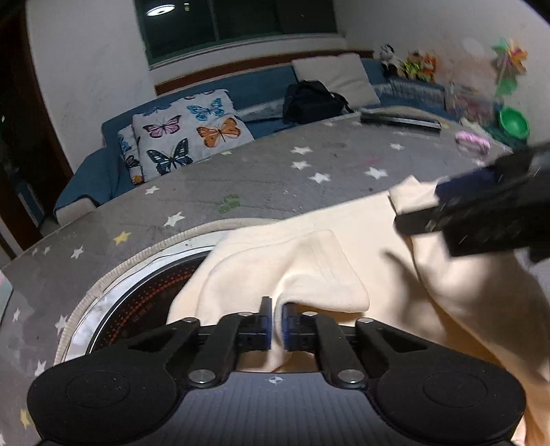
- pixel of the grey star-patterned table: (261,172)
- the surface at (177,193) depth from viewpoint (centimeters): 32.1
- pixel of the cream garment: (327,250)
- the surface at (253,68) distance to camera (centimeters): 174.2
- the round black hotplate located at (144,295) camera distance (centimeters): 20.0
